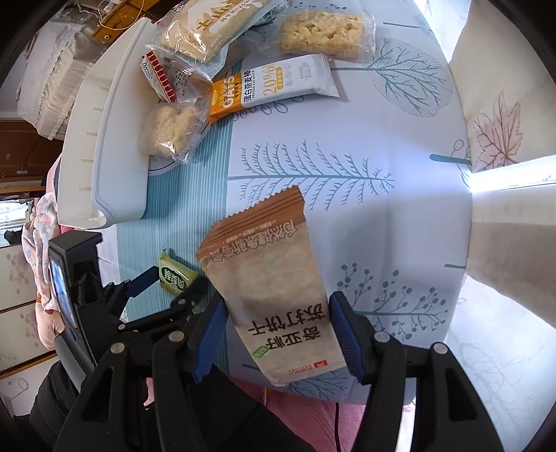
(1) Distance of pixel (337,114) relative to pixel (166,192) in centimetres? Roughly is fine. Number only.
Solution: 21
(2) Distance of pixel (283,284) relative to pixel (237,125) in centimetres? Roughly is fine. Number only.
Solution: 17
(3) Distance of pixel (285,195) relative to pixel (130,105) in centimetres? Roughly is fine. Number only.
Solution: 24
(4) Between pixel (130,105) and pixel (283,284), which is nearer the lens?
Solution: pixel (283,284)
